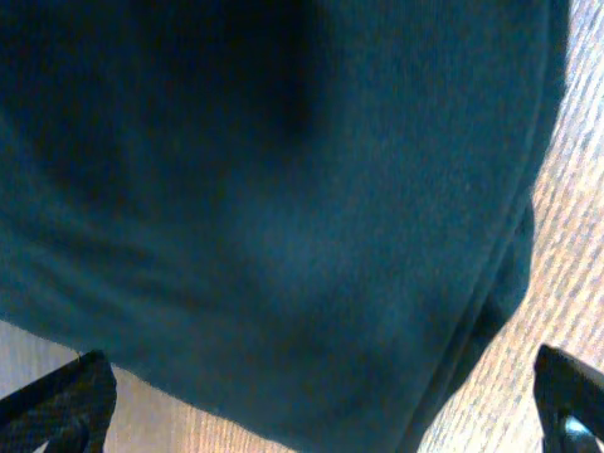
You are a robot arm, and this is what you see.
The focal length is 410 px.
Q: gripper axis vs the garment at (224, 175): inside 0.66 inches? Return a boolean.
A: false
Q: How far away along the pointing direction is the garment from the gripper fingertips? Tell me briefly.
A: 2.1 inches forward.
